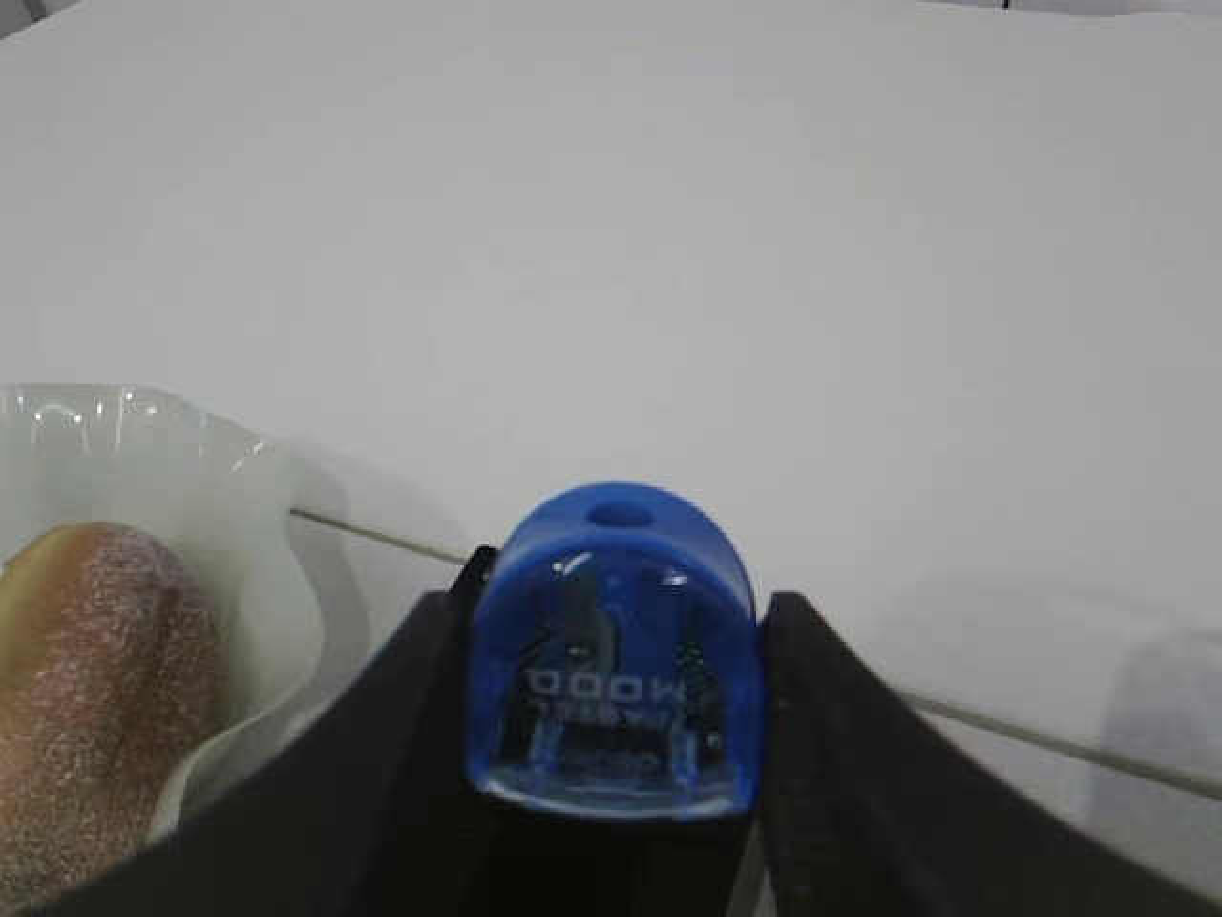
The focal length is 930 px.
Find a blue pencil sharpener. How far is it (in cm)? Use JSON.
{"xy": [617, 682], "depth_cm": 10.4}
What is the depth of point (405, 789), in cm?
8.2
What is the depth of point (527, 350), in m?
0.42
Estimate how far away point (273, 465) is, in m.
0.30
